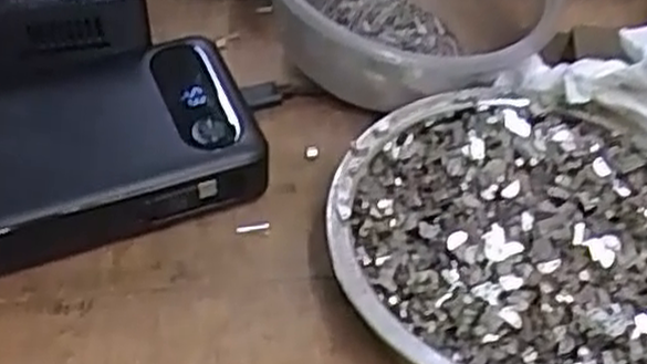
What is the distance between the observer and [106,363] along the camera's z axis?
10.39 inches

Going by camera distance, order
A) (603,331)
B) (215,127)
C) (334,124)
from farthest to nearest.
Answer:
(334,124) > (215,127) > (603,331)

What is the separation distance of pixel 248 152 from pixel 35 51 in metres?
0.10

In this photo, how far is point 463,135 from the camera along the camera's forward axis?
0.30 meters

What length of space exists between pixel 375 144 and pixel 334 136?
0.124ft

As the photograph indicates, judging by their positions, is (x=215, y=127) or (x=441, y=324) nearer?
(x=441, y=324)

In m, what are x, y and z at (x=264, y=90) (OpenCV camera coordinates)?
(-0.022, -0.035, 0.328)

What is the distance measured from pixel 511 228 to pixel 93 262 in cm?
13.8

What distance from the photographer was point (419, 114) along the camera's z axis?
0.31 metres

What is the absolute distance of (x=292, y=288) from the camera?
28.8cm

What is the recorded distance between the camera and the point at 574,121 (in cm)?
30.7

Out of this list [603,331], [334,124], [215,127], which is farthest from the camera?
[334,124]

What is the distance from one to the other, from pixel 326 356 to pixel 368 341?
0.01 m

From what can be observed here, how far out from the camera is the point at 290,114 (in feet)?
1.11

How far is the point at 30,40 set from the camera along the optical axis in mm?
320

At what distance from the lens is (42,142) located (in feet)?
0.95

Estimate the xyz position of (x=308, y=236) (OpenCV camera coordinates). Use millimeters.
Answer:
(-5, 19, 302)

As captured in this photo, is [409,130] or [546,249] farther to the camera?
[409,130]

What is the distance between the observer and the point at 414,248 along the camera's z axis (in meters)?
0.28

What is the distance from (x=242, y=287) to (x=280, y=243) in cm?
2.3

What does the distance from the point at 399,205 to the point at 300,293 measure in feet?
0.14

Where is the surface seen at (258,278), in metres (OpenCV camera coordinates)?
(-0.022, 0.032, 0.289)

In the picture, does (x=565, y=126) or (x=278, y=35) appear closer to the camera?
(x=565, y=126)
